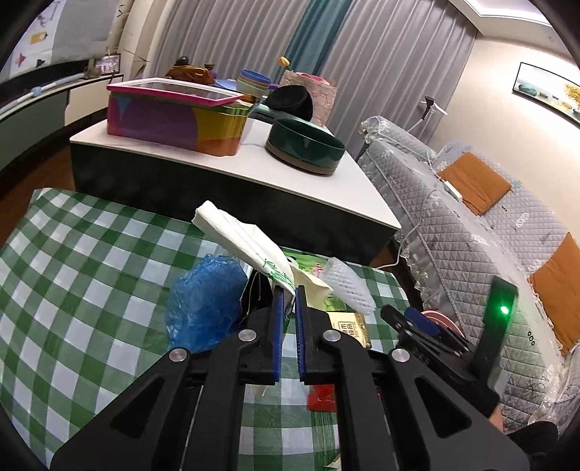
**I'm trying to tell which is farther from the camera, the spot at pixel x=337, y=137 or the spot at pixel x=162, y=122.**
the spot at pixel x=337, y=137

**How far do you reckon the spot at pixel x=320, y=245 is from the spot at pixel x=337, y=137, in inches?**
77.9 inches

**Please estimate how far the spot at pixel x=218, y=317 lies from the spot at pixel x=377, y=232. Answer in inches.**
11.1 inches

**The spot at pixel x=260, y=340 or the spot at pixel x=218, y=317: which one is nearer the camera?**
the spot at pixel x=260, y=340

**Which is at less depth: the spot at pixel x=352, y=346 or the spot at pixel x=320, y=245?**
the spot at pixel x=352, y=346

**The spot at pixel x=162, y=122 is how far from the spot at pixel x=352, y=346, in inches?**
13.3 inches

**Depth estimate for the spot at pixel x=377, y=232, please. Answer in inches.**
13.8 inches

